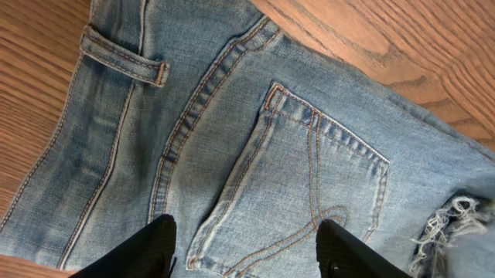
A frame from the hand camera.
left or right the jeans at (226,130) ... left
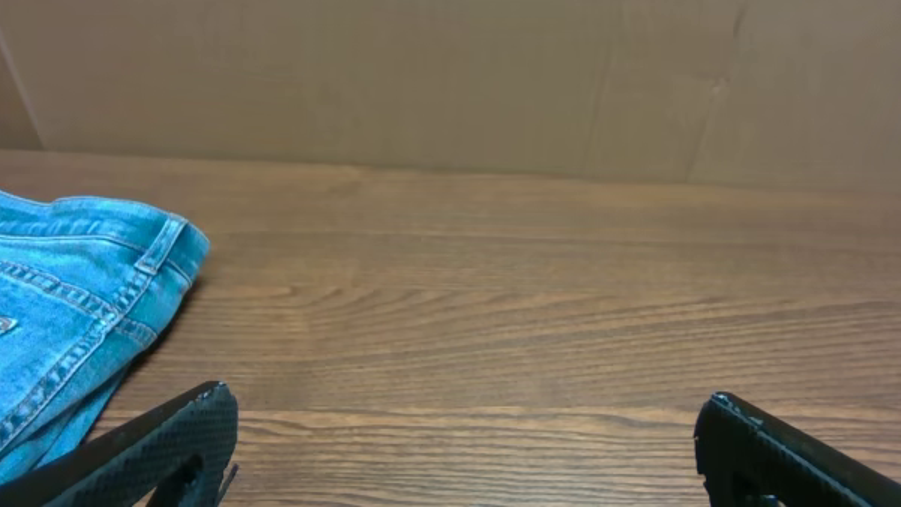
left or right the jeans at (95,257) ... left
